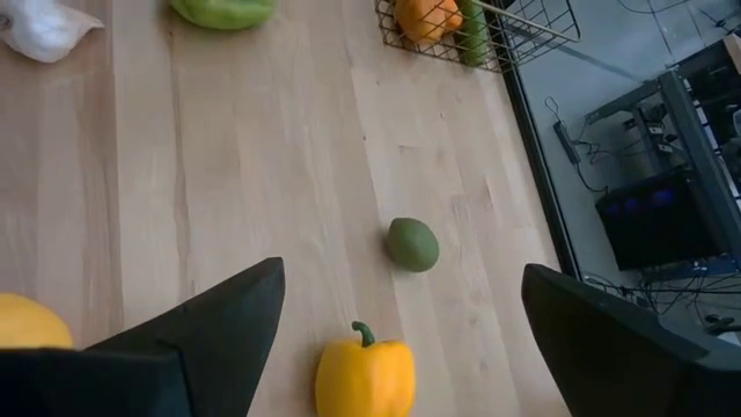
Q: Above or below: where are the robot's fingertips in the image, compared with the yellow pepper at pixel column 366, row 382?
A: Above
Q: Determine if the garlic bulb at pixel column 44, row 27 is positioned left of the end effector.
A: Yes
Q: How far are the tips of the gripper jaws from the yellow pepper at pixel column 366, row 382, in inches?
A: 7.7 inches
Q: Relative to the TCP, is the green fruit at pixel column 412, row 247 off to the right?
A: Yes
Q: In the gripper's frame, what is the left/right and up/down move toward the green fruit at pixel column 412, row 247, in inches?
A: Right by 1.1 inches and down by 4.3 inches
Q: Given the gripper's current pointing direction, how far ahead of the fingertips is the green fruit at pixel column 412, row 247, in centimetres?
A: 23.8 centimetres
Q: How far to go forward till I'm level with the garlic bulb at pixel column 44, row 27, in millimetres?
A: 189 millimetres
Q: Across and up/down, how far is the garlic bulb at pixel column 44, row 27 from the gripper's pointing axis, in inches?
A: Left by 9.4 inches and up by 3.3 inches
